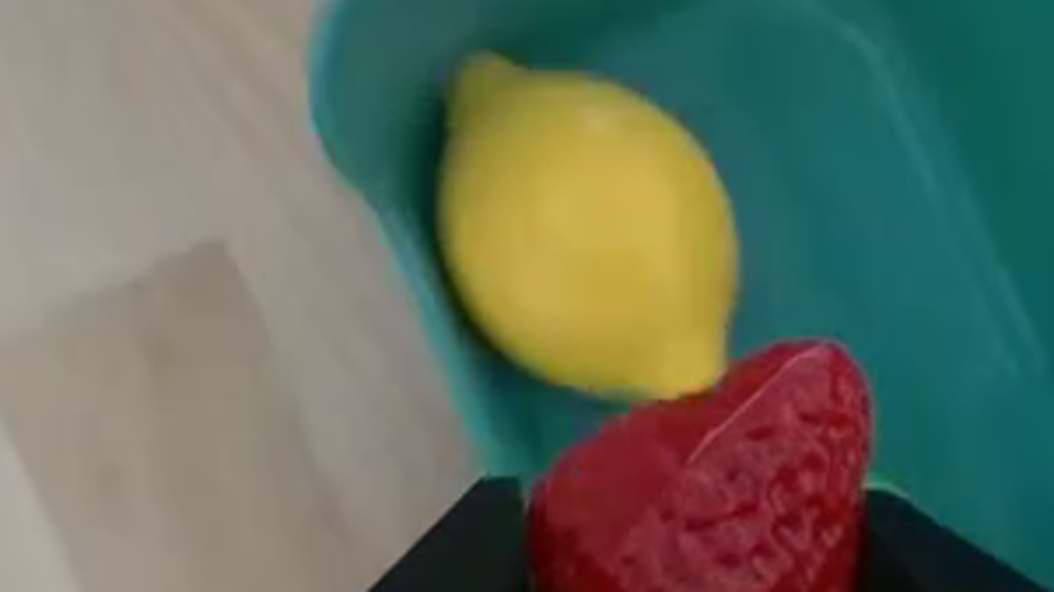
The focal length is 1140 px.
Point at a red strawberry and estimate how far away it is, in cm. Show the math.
Location: (691, 523)
Edges: (530, 539), (856, 539)
Span in the image = 856 - 530 = 326 px
Actual span ≈ 2.7 cm
Depth = focal length · actual span / span in the image = 1140 · 2.7 / 326 = 9.4 cm
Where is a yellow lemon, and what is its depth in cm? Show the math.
Location: (583, 197)
Edges: (569, 383), (605, 81)
Span in the image = √((605 - 569)² + (383 - 81)²) = 304 px
Actual span ≈ 4.5 cm
Depth = focal length · actual span / span in the image = 1140 · 4.5 / 304 = 16.9 cm
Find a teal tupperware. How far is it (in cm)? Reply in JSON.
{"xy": [877, 8], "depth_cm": 19.1}
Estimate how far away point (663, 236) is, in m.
0.159
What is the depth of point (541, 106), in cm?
16.5
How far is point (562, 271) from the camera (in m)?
0.158
